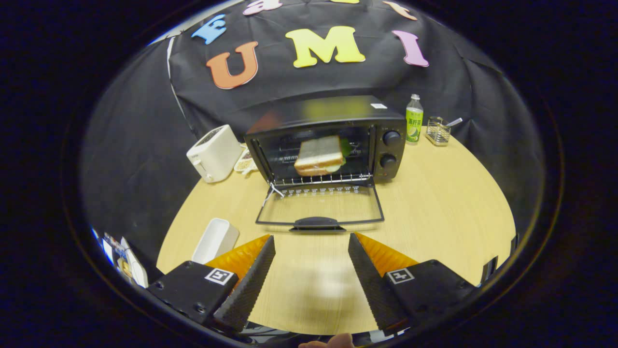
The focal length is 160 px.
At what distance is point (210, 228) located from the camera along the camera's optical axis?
28.3 centimetres

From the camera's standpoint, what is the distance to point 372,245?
0.368ft

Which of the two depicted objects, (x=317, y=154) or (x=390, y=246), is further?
(x=317, y=154)

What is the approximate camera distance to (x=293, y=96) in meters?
0.634

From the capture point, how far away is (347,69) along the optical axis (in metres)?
0.536

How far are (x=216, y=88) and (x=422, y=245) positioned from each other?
107.1 cm

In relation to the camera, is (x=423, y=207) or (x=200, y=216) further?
(x=200, y=216)

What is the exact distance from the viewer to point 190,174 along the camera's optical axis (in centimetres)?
78.2

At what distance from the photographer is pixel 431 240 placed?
0.216 m

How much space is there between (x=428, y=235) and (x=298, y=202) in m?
0.313

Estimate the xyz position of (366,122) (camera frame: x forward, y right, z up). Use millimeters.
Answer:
(261, 98, 115)

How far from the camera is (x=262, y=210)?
0.368 m

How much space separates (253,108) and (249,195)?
1.728 feet

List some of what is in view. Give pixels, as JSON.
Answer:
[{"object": "wire rack", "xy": [321, 180]}]

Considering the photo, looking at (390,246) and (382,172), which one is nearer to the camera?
(390,246)

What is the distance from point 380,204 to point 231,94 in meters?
0.850

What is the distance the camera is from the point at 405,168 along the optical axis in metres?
0.386

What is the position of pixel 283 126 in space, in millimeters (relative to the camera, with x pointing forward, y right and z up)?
(282, -57, 110)
